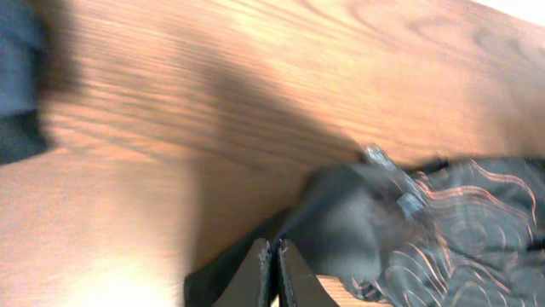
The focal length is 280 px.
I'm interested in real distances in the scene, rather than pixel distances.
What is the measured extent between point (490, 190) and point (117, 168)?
0.44 meters

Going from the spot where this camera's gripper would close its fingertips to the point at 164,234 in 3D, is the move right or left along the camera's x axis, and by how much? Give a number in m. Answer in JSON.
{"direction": "left", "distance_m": 0.096}

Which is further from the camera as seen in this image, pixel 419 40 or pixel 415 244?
pixel 419 40

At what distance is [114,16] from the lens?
0.28 metres

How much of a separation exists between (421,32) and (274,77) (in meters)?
0.27

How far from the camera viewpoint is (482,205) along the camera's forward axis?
0.35 m

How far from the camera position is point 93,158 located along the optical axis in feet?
0.78

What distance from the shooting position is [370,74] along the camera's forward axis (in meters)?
0.37

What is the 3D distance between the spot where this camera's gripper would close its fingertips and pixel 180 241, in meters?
0.17

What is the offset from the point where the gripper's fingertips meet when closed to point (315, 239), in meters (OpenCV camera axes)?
(0.041, 0.050, 0.179)

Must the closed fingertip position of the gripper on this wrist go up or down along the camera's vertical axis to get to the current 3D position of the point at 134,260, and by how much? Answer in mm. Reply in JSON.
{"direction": "down", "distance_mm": 55}

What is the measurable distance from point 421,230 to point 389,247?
0.05 meters

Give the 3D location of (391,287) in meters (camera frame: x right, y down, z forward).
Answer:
(0.118, 0.136, 0.280)

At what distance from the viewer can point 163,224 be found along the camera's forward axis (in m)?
0.24

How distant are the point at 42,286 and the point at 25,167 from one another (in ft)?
0.31

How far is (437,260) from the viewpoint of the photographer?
30.6 centimetres

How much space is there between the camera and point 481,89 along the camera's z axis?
0.43 meters

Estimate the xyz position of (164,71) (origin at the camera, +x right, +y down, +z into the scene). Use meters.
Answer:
(-0.112, -0.084, 0.279)

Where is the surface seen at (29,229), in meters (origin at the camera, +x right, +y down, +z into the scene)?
(-0.191, 0.059, 0.213)

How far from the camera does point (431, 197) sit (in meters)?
0.33

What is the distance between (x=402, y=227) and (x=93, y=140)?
32.1 cm

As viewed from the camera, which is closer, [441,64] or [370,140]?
[370,140]

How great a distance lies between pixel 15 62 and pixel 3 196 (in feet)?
0.36

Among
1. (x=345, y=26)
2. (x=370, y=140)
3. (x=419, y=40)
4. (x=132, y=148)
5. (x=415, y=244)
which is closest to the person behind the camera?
(x=132, y=148)

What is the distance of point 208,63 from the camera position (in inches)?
11.66

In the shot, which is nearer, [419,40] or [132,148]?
[132,148]

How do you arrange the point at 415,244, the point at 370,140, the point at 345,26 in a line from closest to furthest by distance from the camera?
the point at 415,244 < the point at 370,140 < the point at 345,26
